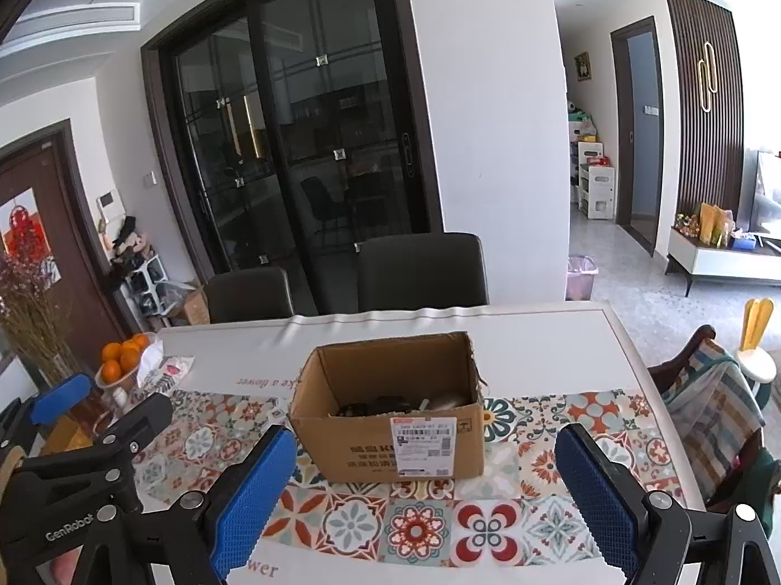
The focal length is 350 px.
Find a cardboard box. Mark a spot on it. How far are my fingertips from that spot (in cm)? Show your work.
Where the fingertips would meet: at (428, 428), depth ≈ 12.9 cm
Cardboard box: at (415, 368), depth ≈ 52.2 cm
Ahead = object depth - fingertip depth = 52.2 - 12.9 = 39.3 cm
Right of the fingertips ≈ -1.6 cm
Down from the fingertips ≈ 1.7 cm
Straight-line distance = √(ahead² + right² + down²) = √(39.3² + (-1.6)² + 1.7²) = 39.4 cm
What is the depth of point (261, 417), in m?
0.609
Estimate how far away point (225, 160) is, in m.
1.569
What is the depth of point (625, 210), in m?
3.119
